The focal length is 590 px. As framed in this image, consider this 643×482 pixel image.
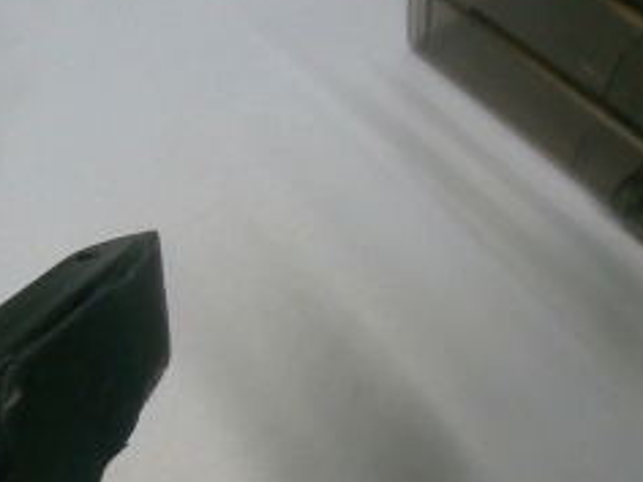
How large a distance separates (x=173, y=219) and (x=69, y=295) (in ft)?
0.43

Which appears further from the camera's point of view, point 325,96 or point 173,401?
point 325,96

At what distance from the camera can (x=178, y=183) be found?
208mm

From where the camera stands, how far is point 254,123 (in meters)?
0.22

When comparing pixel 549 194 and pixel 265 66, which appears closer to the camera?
pixel 549 194

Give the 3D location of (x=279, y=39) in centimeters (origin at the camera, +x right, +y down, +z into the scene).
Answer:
(-1.6, -8.0, 23.6)

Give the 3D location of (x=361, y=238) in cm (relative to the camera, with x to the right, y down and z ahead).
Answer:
(1.3, -0.1, 19.0)

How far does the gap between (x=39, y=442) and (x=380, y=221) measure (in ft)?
0.45

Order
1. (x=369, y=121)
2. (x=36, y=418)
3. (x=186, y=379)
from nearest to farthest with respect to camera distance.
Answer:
(x=36, y=418)
(x=186, y=379)
(x=369, y=121)

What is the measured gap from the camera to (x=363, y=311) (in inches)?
7.02

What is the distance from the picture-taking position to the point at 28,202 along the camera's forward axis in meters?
0.21

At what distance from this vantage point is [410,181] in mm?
198

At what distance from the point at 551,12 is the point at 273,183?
0.10 metres

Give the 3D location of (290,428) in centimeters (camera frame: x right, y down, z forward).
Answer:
(-0.8, 5.1, 16.5)

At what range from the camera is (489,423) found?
15.8 centimetres

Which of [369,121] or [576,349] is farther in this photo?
[369,121]

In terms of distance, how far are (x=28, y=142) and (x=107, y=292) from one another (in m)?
0.17

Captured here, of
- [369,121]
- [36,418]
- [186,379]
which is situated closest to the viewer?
[36,418]

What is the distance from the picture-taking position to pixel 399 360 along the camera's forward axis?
17.0 cm

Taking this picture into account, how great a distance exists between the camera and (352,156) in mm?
205

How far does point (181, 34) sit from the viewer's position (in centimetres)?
24.4

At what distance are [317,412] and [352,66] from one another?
5.09 inches

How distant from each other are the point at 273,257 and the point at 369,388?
5.1 cm
